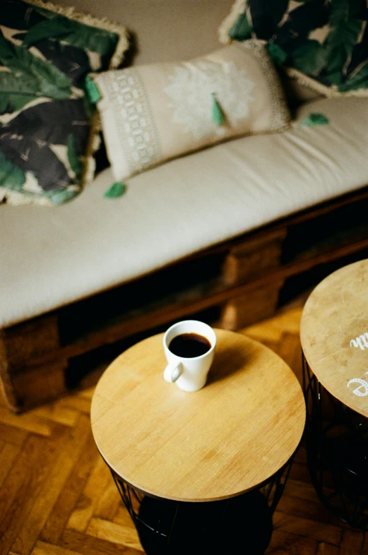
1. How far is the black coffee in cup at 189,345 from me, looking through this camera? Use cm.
131.2 centimetres, roughly.
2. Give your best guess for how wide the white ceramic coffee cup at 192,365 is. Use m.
Around 0.082 metres, I'd say.
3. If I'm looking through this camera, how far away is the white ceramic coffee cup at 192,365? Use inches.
I'd estimate 49.8 inches.
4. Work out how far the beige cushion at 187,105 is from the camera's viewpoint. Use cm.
Depth: 174.6 centimetres.
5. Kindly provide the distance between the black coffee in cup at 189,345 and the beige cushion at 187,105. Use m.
~0.672 metres
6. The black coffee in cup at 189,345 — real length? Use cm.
About 7.2 centimetres, I think.
